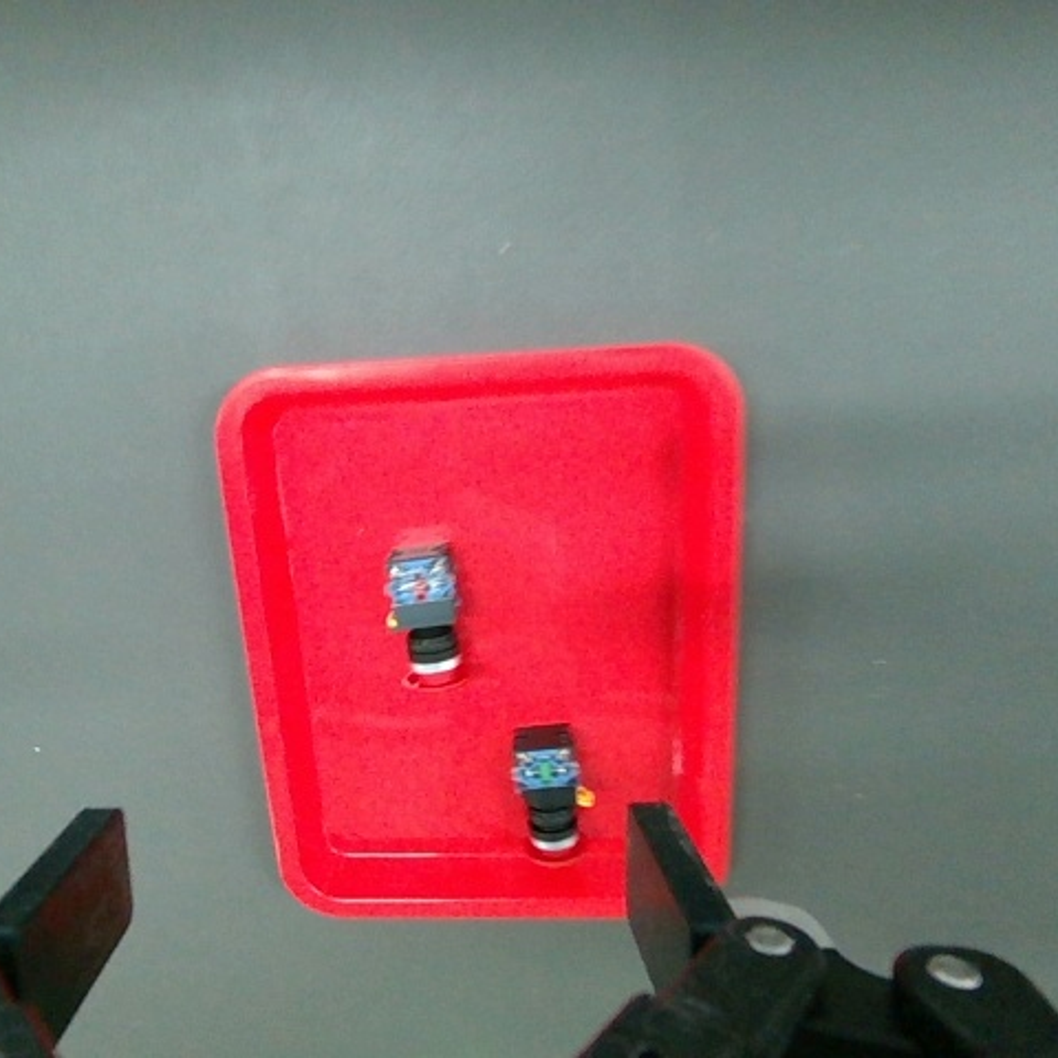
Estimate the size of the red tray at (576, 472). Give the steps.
Physical size ≈ 26.2 cm
Edges: (247, 650), (734, 625)
Apparent size = √((734 − 247)² + (650 − 625)²) = 488 px
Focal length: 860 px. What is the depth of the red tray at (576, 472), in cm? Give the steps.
Depth = focal length × physical size / apparent size = 860 × 26.2 / 488 = 46.2 cm
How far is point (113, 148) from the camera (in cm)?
42.7
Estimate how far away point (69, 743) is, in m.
0.528
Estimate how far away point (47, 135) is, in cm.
42.8
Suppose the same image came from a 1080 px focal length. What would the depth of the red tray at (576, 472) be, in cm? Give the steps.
Depth = focal length × physical size / apparent size = 1080 × 26.2 / 488 = 58.0 cm
